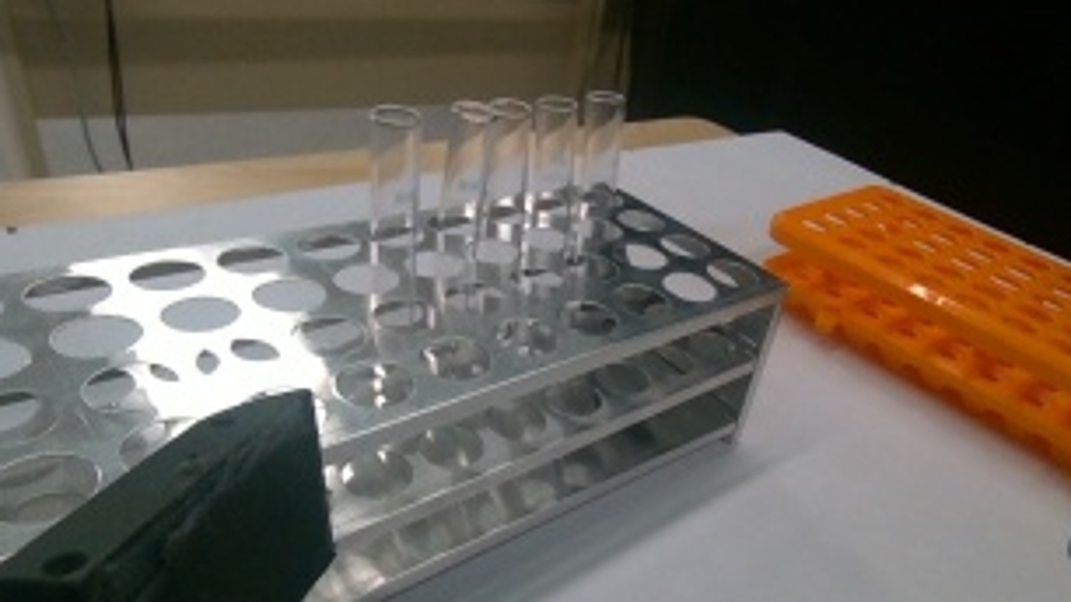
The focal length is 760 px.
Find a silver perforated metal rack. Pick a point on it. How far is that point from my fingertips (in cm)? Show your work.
Where the fingertips would meet: at (686, 416), depth ≈ 11.2 cm
Silver perforated metal rack: at (512, 390), depth ≈ 20.1 cm
Ahead = object depth − fingertip depth = 20.1 − 11.2 = 8.9 cm
Right of the fingertips ≈ -3.8 cm
Down from the fingertips ≈ -0.5 cm
Total distance = √(ahead² + right² + down²) = √(8.9² + (-3.8)² + (-0.5)²) = 9.7 cm
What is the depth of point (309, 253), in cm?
23.2
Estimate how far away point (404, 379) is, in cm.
19.1
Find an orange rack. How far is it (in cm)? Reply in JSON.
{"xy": [957, 306], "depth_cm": 35.2}
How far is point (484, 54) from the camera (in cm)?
174.2
